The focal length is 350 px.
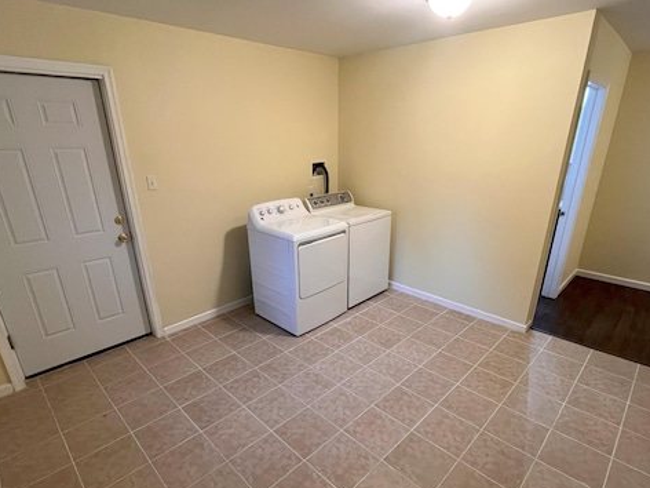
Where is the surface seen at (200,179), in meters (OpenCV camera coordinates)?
(-1.03, -0.51, 2.93)

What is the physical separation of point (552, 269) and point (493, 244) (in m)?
1.07

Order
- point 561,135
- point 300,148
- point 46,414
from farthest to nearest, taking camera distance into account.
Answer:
point 300,148
point 561,135
point 46,414

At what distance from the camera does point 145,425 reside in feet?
6.44

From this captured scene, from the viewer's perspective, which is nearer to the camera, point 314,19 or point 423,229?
point 314,19

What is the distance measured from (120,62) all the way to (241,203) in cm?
131

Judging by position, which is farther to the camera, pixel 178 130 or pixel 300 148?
pixel 300 148

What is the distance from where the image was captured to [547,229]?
8.79 ft

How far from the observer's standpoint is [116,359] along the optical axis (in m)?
2.59

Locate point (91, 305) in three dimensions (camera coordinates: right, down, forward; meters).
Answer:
(-1.75, 0.47, 2.56)

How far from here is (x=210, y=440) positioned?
186cm

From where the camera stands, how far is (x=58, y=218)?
7.70 feet

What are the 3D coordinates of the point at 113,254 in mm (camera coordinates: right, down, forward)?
(-1599, 91, 2620)

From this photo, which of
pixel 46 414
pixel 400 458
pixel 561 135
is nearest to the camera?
pixel 400 458

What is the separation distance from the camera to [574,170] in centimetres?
327

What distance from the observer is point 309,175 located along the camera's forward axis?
12.4 feet

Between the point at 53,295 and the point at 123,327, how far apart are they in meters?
0.55

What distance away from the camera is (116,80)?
2427 mm

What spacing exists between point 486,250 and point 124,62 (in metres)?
3.06

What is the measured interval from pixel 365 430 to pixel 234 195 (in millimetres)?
2234

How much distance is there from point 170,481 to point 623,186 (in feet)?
15.5

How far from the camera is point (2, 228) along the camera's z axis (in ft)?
7.04
